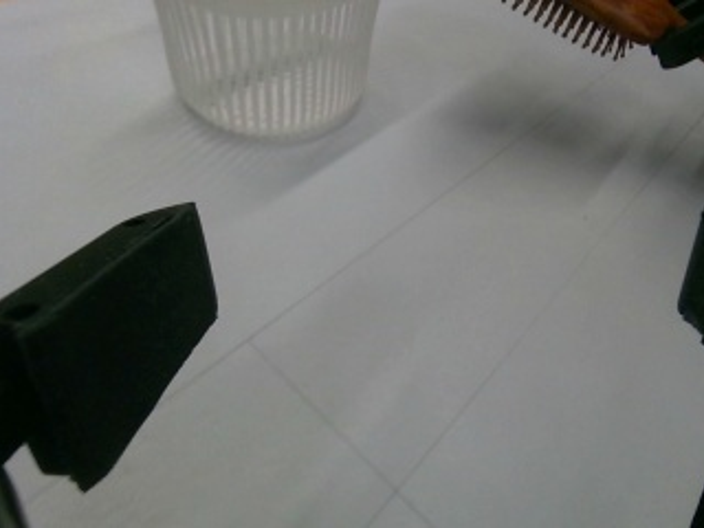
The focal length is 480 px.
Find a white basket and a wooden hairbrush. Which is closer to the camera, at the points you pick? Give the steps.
White basket: pixel (267, 56), depth ≈ 24.8 cm
Wooden hairbrush: pixel (617, 25), depth ≈ 28.2 cm
Compare the depths: 24.8 < 28.2
Answer: white basket
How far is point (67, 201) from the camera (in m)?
0.24
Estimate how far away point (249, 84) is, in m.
0.26
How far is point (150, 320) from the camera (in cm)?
7.2
